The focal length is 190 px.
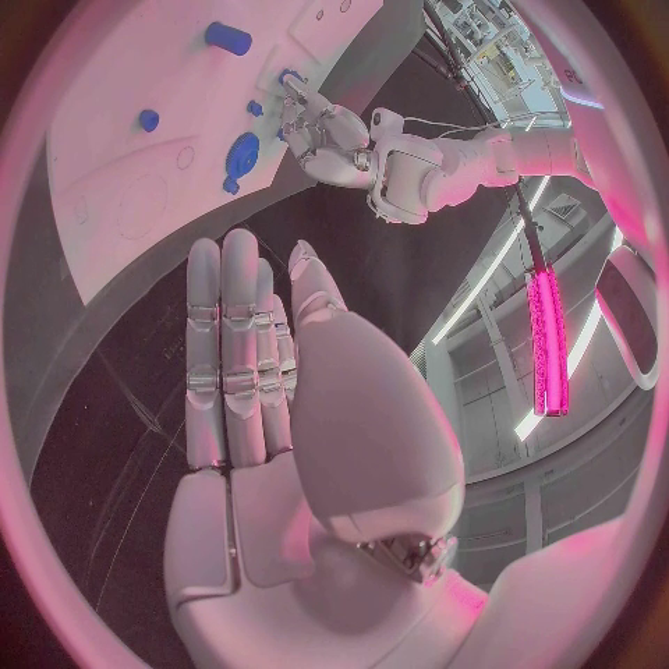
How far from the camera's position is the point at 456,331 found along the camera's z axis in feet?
8.030

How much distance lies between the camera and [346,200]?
37.26 inches

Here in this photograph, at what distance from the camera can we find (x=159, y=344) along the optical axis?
0.534 metres

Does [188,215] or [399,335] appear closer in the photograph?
[188,215]

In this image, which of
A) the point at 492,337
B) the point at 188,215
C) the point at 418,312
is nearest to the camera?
the point at 188,215

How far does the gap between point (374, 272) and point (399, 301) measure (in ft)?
0.817

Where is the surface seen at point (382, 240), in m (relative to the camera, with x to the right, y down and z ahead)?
(0.326, -0.446, 1.039)

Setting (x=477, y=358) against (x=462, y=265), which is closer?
(x=462, y=265)

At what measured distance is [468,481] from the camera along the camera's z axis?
126.4cm

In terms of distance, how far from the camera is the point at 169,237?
18.6cm

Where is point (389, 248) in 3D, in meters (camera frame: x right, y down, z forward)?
(0.374, -0.413, 1.058)

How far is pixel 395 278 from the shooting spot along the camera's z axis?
1138 millimetres

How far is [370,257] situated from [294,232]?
0.463 m

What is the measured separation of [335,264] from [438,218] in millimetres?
688

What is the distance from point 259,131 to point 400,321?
1249mm

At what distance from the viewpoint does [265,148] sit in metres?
0.254

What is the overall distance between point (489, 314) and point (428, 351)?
1.228 metres

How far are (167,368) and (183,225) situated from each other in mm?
556

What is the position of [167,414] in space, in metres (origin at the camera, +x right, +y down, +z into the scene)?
(-0.562, 0.228, 0.495)

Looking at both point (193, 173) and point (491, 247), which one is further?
point (491, 247)

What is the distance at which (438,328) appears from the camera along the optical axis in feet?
7.343

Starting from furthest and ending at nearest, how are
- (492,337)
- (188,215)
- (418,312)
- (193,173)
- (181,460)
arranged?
1. (492,337)
2. (418,312)
3. (181,460)
4. (188,215)
5. (193,173)

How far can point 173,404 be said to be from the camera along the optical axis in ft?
1.696
